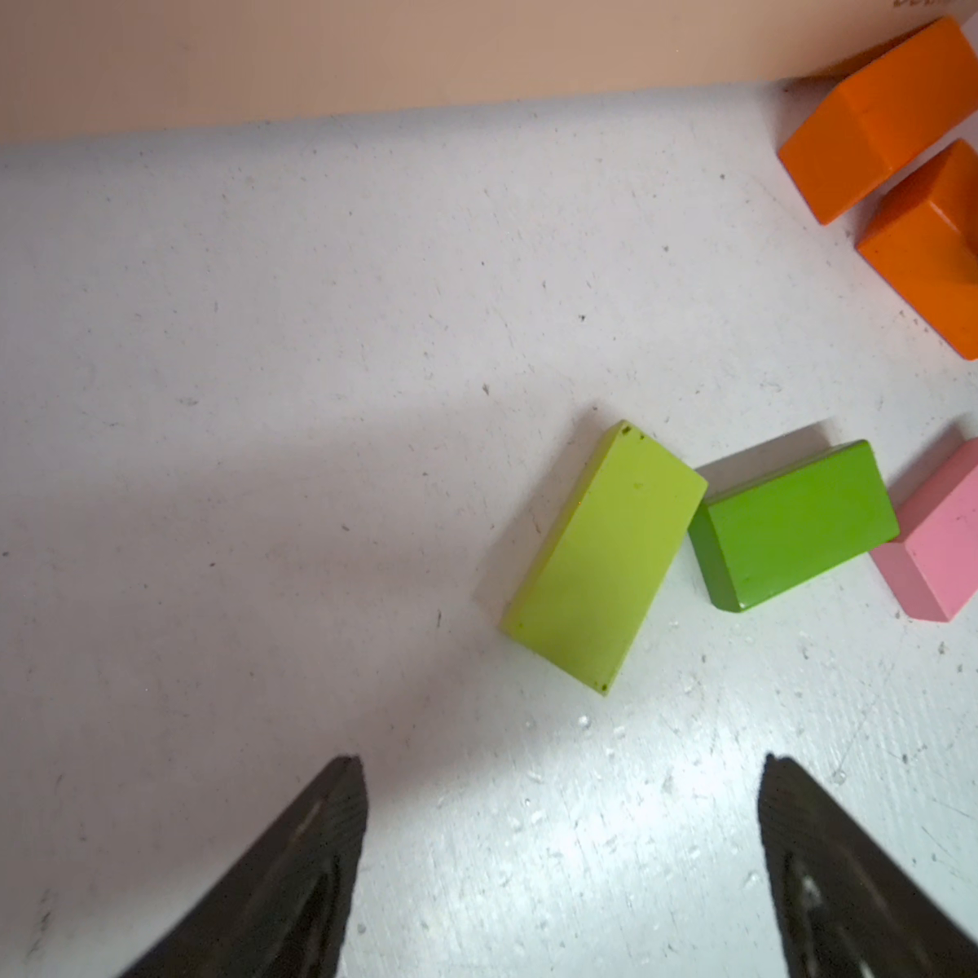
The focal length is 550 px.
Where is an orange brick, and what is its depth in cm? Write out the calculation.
Position in the image: (900, 103)
Edge pixels: (852, 75), (914, 157)
Size in the image = sqrt((914 - 852)**2 + (157 - 75)**2) = 103 px
Physical size ~ 2.9 cm
Depth = focal length * physical size / size in the image = 550 * 2.9 / 103 = 15.5 cm
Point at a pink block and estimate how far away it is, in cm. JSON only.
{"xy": [975, 507], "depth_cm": 17.2}
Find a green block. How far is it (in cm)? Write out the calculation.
Position in the image: (590, 585)
Edge pixels: (551, 661), (667, 451)
Size in the image = sqrt((667 - 551)**2 + (661 - 451)**2) = 240 px
Physical size ~ 5.8 cm
Depth = focal length * physical size / size in the image = 550 * 5.8 / 240 = 13.3 cm
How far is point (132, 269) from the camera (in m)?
0.130
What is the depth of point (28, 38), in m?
0.102
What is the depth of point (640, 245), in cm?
16.7
